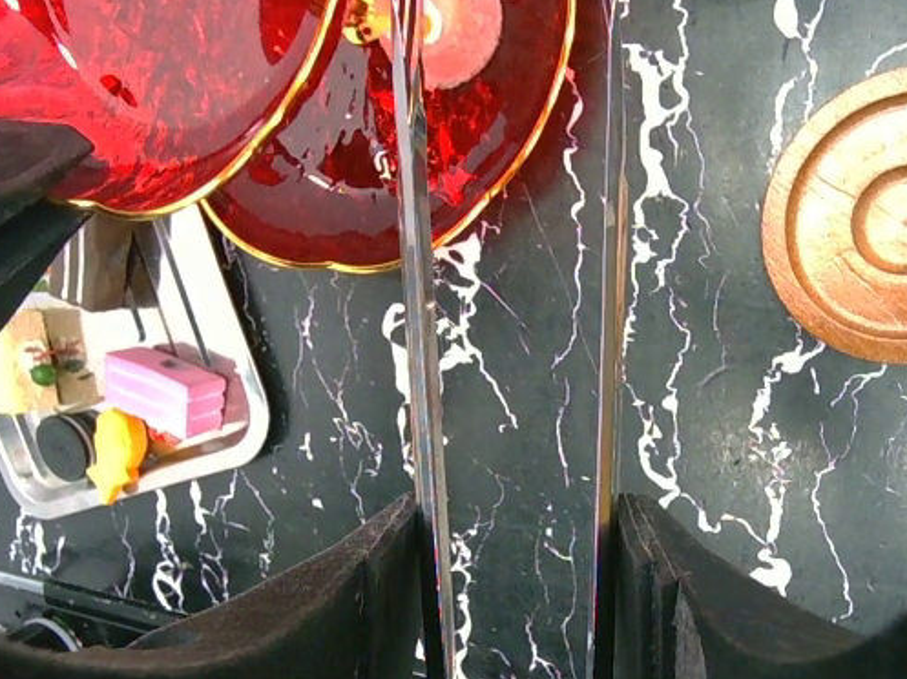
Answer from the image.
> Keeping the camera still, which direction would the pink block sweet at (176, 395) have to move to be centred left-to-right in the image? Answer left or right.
right
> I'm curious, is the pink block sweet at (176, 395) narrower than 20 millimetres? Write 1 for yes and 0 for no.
0
